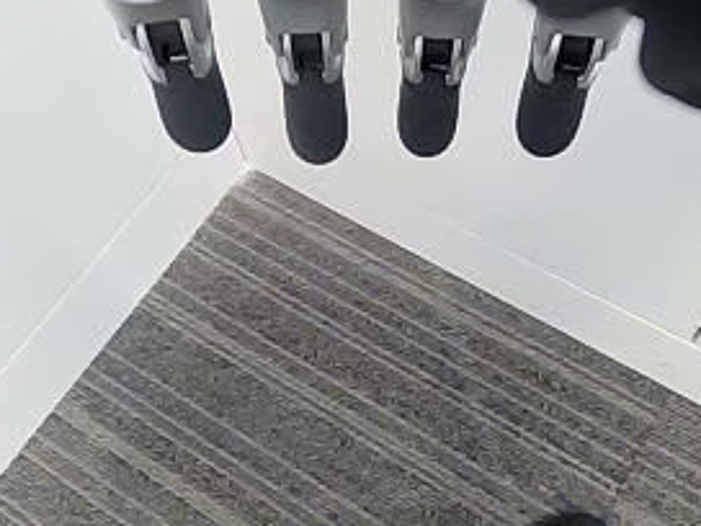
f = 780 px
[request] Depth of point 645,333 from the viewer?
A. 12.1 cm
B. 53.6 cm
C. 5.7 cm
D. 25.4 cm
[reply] B
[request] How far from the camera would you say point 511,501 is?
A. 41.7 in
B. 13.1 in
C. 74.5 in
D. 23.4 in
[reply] D
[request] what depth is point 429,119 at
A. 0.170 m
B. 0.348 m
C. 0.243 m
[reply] A
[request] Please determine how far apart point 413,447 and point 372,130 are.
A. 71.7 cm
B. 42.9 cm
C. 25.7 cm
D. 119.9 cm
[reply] C
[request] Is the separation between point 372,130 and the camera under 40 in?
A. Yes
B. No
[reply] A
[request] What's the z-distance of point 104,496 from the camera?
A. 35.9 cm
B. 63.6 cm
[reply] B
